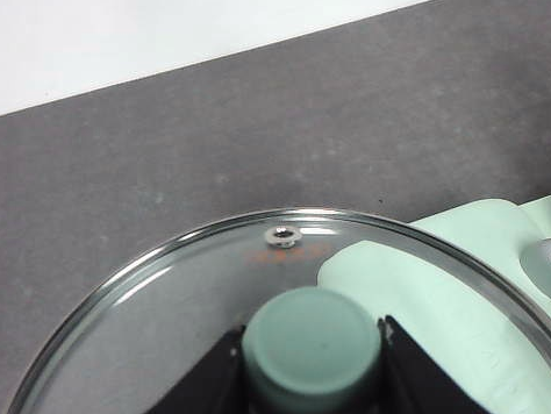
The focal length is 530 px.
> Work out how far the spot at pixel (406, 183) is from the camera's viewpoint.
It's roughly 51.9cm from the lens.
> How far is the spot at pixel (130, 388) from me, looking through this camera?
15.8cm from the camera.
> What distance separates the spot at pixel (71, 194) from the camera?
That's 56.2cm.
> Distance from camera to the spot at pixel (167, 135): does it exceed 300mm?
yes
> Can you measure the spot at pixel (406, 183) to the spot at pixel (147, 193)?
About 26.3cm, straight-line.
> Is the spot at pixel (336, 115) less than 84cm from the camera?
yes
